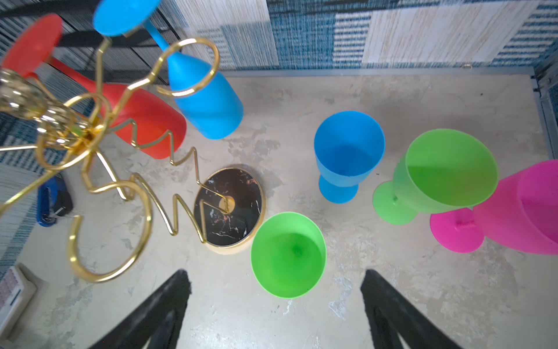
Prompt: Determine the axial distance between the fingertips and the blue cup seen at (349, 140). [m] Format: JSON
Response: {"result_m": 0.215}

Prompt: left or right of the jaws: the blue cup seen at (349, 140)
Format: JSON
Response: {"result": "right"}

